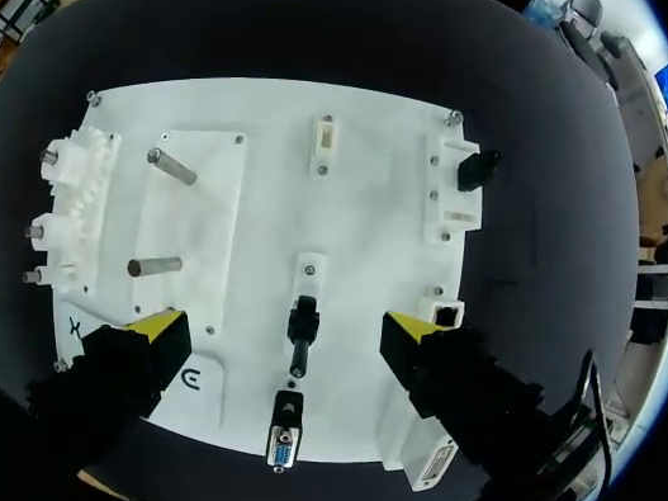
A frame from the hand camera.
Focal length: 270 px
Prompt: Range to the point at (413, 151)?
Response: 152 mm

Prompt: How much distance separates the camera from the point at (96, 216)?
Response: 128 mm

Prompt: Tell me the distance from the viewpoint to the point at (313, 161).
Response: 142 mm

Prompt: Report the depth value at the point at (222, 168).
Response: 135 mm

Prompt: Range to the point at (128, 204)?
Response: 133 mm

